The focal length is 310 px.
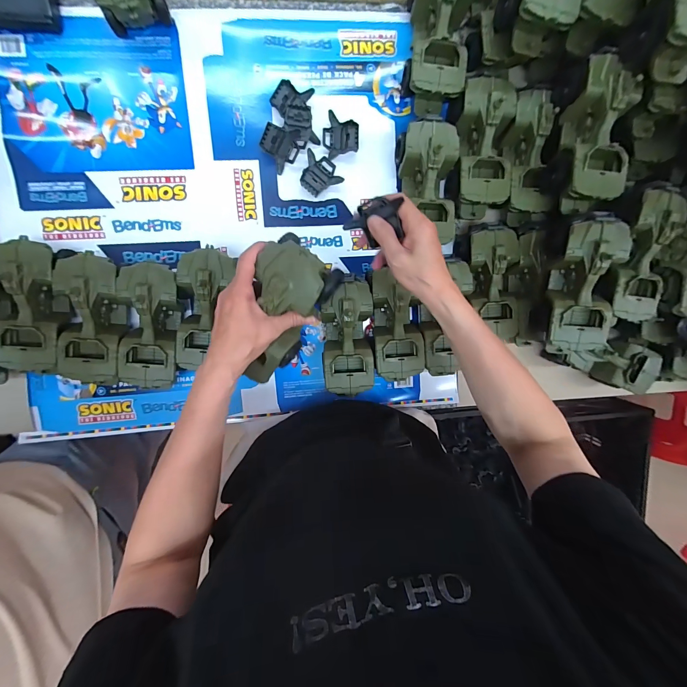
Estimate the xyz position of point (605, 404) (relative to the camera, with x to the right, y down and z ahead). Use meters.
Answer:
(0.994, 0.232, 1.178)

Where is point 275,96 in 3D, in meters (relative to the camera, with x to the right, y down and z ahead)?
(-0.102, -0.369, 0.463)

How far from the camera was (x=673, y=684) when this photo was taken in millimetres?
139

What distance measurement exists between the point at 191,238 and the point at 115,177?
13.5cm

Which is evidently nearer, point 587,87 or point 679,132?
point 587,87

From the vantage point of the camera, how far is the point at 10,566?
0.344 metres

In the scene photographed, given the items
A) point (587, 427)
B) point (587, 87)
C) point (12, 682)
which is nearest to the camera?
point (12, 682)

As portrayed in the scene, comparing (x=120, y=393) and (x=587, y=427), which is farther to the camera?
(x=587, y=427)

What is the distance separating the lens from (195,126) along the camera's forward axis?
0.472m

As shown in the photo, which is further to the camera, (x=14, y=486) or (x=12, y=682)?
(x=14, y=486)

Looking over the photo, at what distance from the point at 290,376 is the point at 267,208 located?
279 millimetres

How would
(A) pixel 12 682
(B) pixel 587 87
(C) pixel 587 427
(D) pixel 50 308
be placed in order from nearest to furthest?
(A) pixel 12 682, (B) pixel 587 87, (D) pixel 50 308, (C) pixel 587 427

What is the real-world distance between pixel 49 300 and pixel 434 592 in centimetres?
58.8

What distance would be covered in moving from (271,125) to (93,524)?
0.616 m

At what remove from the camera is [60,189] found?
1.522 ft

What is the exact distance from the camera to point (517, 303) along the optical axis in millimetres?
490

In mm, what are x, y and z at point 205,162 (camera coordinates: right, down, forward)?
(-213, -281, 481)

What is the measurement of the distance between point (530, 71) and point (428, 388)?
23.53 inches

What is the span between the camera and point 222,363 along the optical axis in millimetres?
317

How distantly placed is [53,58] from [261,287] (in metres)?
0.481

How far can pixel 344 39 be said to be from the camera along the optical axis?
1.553ft

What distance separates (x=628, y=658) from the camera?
0.488 ft

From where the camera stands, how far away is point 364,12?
18.57 inches
